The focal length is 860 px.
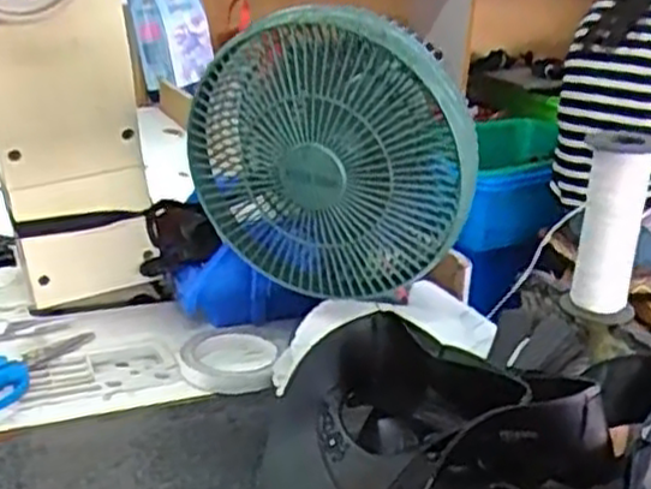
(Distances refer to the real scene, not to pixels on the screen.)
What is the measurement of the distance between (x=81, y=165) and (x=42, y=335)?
170 millimetres

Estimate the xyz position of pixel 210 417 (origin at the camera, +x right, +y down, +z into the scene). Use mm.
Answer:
(-94, 141, 699)

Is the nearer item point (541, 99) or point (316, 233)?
point (316, 233)

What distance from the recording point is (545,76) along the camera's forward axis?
2.46 metres

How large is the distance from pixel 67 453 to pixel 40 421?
0.226 ft

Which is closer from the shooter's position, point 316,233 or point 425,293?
point 316,233

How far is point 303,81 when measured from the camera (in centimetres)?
69.9

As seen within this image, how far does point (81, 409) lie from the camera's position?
2.376 ft

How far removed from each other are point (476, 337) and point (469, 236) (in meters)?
1.15

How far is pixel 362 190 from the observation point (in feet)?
2.26

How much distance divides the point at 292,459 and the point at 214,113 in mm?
321

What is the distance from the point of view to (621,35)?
1710 millimetres

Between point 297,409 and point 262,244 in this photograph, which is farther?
point 262,244

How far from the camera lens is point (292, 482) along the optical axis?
569 millimetres

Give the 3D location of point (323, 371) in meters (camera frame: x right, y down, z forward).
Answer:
(-0.001, 0.094, 0.628)

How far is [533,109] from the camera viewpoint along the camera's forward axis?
2.52 meters

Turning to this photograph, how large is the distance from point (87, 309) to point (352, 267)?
31.9 cm

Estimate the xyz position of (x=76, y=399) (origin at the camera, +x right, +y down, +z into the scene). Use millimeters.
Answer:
(-213, 132, 734)

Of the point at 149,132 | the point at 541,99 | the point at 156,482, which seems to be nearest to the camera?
the point at 156,482

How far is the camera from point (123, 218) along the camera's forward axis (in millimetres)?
869

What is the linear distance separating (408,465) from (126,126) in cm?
47.8

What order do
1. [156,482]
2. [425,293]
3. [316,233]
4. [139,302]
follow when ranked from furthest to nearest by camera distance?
[139,302], [425,293], [316,233], [156,482]

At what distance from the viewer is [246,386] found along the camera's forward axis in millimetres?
751
